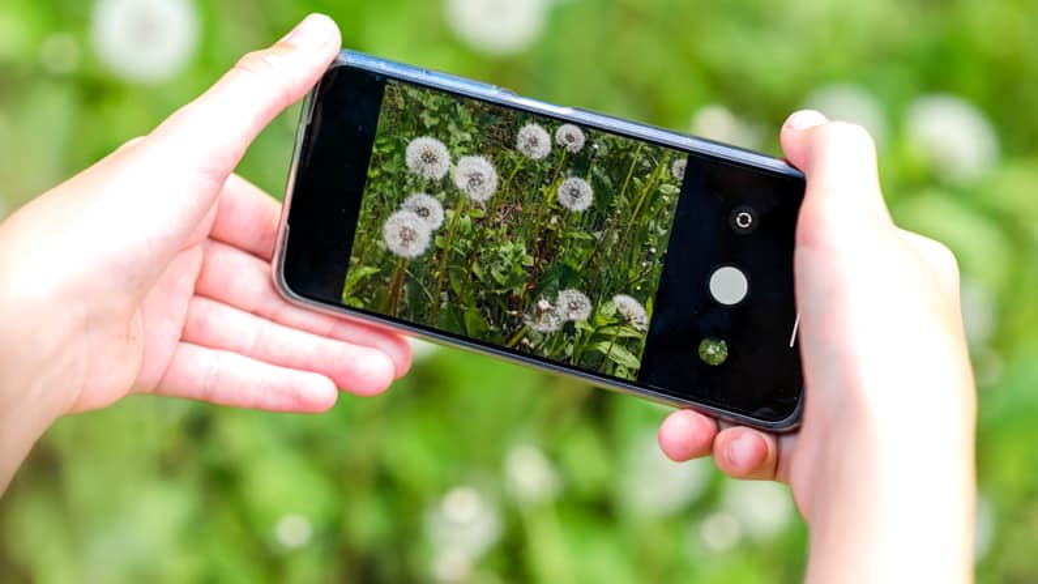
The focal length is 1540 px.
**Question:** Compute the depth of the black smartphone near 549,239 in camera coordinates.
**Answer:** 449 mm

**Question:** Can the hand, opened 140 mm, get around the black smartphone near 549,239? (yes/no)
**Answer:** yes

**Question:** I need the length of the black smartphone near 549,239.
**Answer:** 153 mm

